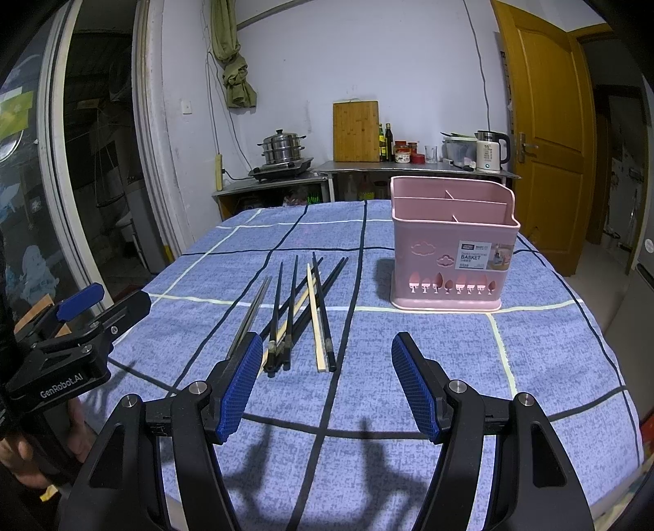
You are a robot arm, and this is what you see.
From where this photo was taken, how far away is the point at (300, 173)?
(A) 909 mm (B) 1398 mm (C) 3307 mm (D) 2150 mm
(B)
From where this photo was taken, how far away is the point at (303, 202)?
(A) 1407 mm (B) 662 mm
(A)
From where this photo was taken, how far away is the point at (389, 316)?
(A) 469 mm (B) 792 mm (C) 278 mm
(C)
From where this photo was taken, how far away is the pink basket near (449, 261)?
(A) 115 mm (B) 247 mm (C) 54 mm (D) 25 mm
(B)
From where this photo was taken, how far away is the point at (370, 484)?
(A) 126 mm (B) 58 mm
(A)
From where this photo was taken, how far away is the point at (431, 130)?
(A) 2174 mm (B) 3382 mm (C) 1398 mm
(C)
